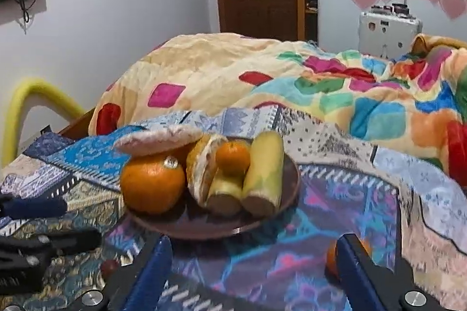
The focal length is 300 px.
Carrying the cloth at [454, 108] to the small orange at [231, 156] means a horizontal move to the left in the frame.
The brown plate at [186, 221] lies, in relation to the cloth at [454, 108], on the left side of it in the image.
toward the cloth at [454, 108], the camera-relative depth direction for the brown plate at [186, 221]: farther
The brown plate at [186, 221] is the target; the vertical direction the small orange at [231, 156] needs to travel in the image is down.
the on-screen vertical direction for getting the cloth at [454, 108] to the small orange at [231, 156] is down
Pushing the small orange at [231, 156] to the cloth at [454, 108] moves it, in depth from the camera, farther
